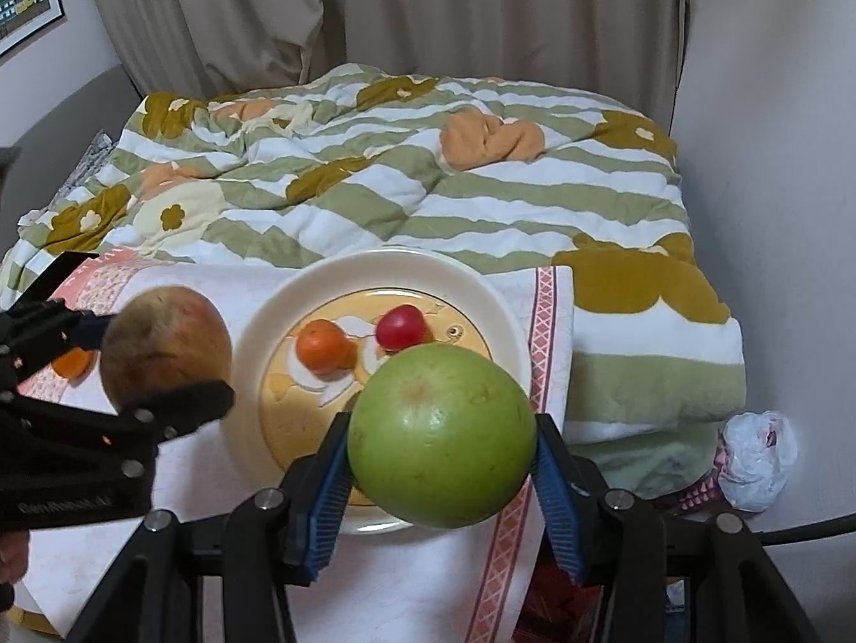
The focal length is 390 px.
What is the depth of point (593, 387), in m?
0.389
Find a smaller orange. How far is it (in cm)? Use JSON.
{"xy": [323, 348], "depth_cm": 24.4}
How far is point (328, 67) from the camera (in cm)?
113.8
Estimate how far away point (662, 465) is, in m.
0.446
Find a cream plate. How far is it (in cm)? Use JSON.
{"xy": [430, 277], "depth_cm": 28.6}
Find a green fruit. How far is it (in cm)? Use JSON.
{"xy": [440, 441], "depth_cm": 8.7}
